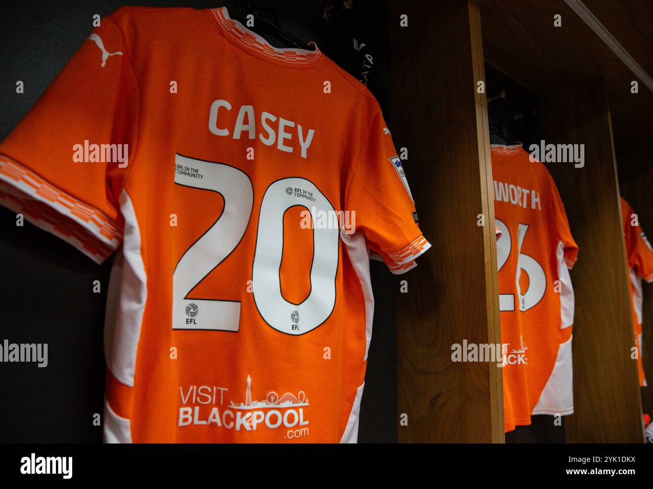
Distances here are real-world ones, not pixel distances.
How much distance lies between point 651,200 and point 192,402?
2471mm

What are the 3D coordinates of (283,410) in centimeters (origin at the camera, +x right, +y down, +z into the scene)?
(-8, 30, 77)

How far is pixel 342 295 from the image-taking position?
917 mm

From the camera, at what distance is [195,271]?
2.40 feet

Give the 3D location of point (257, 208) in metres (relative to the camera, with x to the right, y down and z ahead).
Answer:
(-0.13, -0.07, 0.79)

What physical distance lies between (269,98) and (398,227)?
14.7 inches

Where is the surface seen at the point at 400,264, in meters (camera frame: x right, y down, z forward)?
(0.16, 0.04, 0.92)

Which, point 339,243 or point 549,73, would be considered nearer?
point 339,243

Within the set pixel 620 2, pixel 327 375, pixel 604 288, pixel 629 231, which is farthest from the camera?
pixel 629 231

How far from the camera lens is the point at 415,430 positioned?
114 centimetres

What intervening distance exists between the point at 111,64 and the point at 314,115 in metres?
0.39

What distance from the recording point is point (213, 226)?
2.48 feet

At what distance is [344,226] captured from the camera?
3.00 feet

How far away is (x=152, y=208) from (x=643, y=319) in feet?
7.90

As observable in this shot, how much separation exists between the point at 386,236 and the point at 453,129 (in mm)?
429

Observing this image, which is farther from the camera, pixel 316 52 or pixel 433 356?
pixel 433 356

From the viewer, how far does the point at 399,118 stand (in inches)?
50.2

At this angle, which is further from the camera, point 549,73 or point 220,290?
point 549,73

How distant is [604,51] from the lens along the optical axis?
1580 mm

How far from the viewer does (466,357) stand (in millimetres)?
1053

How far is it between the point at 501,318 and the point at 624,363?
2.26 feet

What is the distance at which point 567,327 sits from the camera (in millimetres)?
1445

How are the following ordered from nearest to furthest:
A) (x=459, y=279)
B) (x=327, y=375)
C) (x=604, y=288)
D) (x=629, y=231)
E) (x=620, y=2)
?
1. (x=327, y=375)
2. (x=459, y=279)
3. (x=620, y=2)
4. (x=604, y=288)
5. (x=629, y=231)
